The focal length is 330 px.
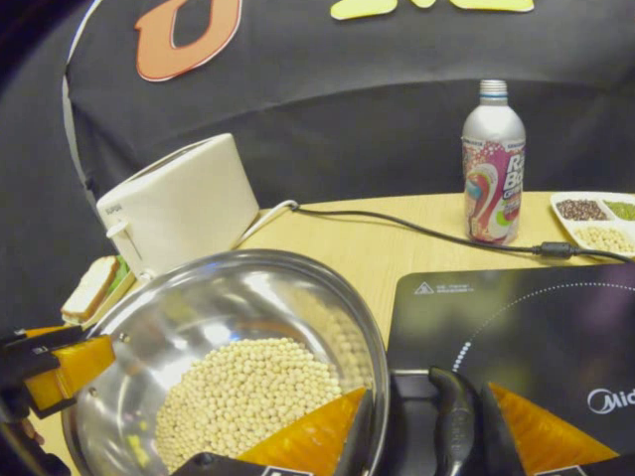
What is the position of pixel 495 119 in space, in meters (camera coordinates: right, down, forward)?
(0.155, -0.133, 0.249)

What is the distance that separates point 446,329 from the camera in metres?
0.177

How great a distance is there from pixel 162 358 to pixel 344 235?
0.278 meters

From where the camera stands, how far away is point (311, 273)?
0.220m

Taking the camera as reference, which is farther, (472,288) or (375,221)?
(375,221)

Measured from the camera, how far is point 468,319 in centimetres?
17.9

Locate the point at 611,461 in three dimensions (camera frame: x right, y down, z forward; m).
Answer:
(0.070, 0.067, 0.035)

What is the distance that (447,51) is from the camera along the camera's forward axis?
0.427m

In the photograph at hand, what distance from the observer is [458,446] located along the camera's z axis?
8.7 centimetres

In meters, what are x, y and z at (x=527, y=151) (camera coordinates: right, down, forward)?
(0.357, -0.191, 0.464)

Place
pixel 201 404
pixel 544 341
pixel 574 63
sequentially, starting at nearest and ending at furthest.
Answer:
pixel 544 341 → pixel 201 404 → pixel 574 63

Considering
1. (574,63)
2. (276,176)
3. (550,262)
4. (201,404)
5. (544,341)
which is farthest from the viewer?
(276,176)

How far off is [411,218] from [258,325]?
25.8 cm

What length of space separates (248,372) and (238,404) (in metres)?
0.031

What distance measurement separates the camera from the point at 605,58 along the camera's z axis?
1.001 feet

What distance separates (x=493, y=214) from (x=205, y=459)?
32.9 centimetres

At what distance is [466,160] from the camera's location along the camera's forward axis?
293 mm

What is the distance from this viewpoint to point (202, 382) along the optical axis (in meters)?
0.221

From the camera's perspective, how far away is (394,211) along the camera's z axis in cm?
44.1

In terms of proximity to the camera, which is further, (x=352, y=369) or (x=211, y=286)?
(x=211, y=286)

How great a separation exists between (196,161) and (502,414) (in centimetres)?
41.5

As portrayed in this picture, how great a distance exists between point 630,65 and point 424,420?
708 millimetres

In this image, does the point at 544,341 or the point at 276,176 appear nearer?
the point at 544,341
